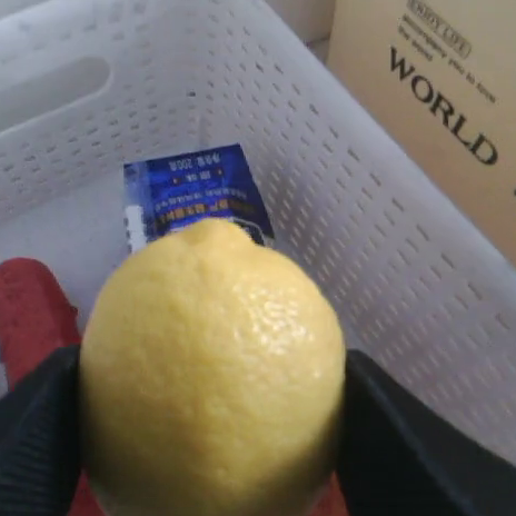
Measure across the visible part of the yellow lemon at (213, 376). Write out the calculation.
True size ≈ 4.8 cm
Opposite edges: (80, 376), (343, 376)
Size in the image = 343 − 80 = 263 px
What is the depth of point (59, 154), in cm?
22.2
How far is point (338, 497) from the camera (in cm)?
15.1
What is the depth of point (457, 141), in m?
0.19
